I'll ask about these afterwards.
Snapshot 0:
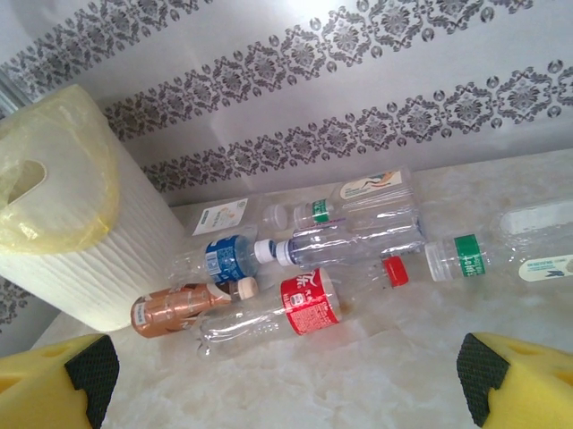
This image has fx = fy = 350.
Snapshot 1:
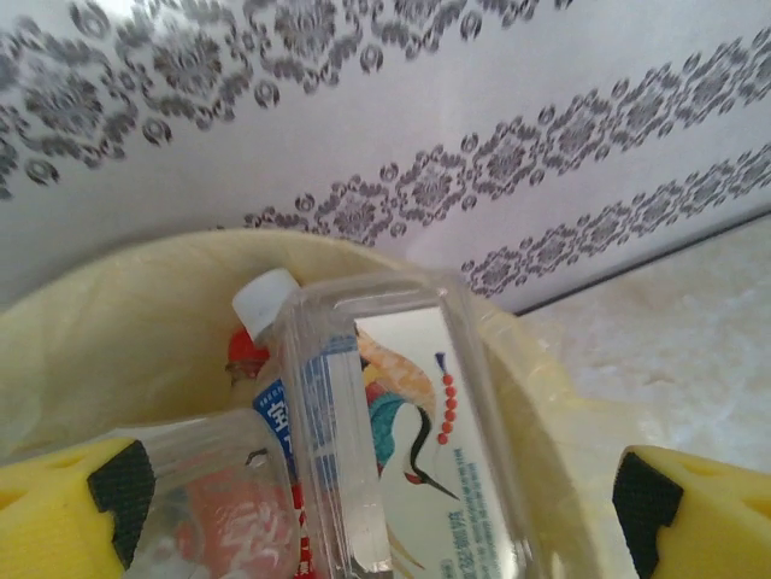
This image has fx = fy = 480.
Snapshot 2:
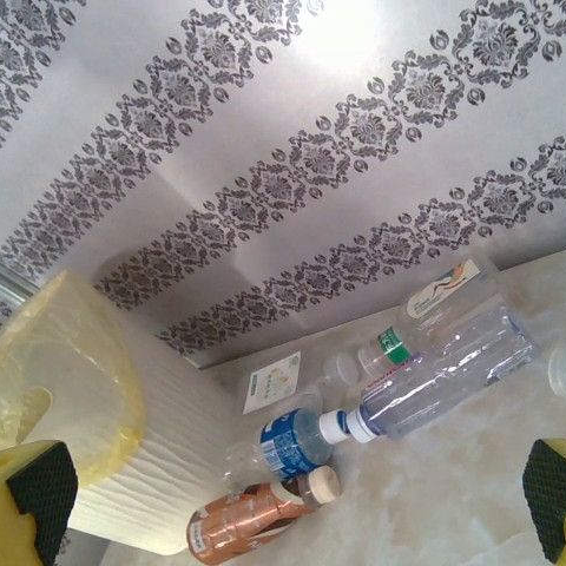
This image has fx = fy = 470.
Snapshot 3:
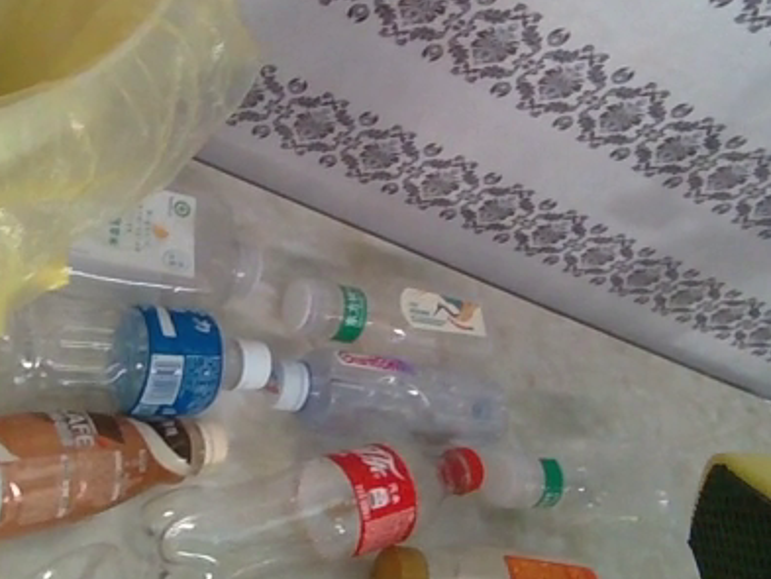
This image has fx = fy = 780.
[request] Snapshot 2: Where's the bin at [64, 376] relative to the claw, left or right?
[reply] left
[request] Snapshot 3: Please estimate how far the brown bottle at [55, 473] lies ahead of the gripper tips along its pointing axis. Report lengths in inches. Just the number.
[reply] 8.2
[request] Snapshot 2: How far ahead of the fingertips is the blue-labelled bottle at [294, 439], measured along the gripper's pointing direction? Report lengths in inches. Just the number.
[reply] 10.9
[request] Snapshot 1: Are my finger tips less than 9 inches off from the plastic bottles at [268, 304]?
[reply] yes
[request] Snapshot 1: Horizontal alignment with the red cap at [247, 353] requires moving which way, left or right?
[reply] left
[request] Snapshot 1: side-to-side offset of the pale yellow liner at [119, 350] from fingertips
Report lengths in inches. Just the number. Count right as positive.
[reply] -5.1
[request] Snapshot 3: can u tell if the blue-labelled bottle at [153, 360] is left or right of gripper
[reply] left
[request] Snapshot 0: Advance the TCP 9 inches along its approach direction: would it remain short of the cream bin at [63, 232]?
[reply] yes
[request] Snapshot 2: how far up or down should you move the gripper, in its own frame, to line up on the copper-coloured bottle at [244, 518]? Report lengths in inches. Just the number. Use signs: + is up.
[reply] -12.8
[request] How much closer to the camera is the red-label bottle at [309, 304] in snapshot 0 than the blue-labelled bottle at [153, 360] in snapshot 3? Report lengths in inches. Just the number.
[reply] 2.9
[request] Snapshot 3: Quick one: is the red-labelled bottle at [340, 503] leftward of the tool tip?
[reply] no
